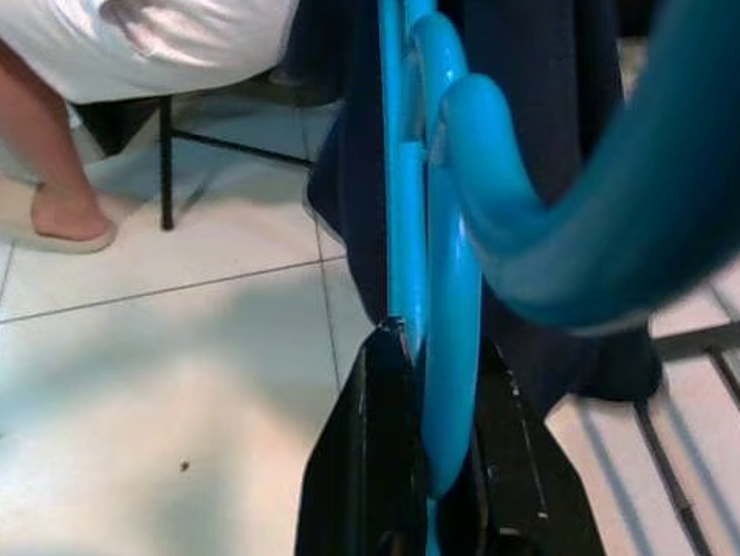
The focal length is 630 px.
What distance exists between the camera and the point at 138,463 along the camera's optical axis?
0.791 m

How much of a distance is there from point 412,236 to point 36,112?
2.912 feet

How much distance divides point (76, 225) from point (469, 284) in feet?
3.356

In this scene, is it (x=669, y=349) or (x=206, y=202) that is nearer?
(x=669, y=349)

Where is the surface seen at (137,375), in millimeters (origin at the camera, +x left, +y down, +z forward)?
(321, 133, 860)

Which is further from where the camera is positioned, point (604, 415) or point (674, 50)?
point (604, 415)

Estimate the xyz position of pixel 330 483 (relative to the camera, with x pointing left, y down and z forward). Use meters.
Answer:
(0.004, 0.022, 0.068)

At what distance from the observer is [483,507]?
67 mm

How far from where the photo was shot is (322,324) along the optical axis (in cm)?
86.2

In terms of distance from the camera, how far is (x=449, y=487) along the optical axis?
0.239ft

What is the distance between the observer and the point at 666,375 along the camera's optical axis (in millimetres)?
734

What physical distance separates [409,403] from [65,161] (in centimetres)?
95.1

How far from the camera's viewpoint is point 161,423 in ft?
2.677

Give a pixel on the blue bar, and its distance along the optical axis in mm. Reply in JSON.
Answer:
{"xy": [451, 352], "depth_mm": 69}

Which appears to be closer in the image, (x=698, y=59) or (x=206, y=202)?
(x=698, y=59)

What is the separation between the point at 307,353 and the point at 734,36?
81.2 centimetres

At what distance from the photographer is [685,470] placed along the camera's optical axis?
0.676m

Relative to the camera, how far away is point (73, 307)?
3.107 ft
